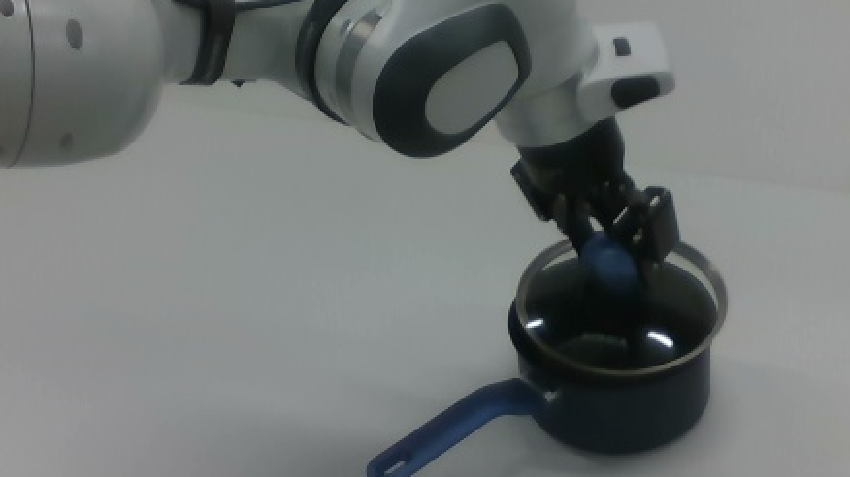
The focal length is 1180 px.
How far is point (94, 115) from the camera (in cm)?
59.4
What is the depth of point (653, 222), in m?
0.84
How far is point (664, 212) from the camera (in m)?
0.85
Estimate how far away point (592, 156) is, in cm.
83.0
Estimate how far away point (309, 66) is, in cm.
77.1
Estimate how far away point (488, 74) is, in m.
0.72
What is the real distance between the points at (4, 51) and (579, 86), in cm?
38.0
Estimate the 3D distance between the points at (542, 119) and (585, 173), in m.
0.07
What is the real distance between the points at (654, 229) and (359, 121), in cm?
24.6
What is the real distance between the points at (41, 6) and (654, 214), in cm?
45.7
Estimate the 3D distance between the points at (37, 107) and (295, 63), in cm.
24.2
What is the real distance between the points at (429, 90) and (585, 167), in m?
0.17
